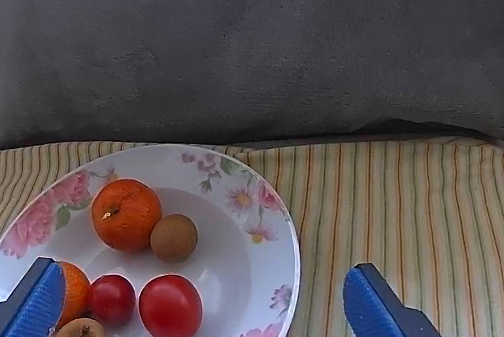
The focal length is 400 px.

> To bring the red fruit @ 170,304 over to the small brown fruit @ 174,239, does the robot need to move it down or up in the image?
Up
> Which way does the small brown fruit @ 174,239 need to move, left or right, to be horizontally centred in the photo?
Right
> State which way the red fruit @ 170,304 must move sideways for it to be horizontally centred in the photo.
Right
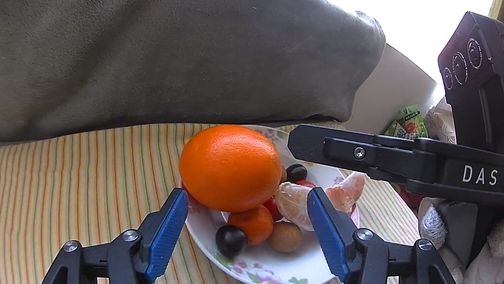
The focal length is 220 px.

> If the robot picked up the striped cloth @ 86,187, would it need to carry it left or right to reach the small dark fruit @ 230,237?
Right
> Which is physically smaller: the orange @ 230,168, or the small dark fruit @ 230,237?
The small dark fruit
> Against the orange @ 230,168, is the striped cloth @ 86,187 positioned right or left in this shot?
Left
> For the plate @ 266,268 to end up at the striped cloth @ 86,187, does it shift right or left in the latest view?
Left
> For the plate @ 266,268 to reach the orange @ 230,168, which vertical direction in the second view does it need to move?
Up
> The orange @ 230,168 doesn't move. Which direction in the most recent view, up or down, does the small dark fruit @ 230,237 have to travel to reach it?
Up
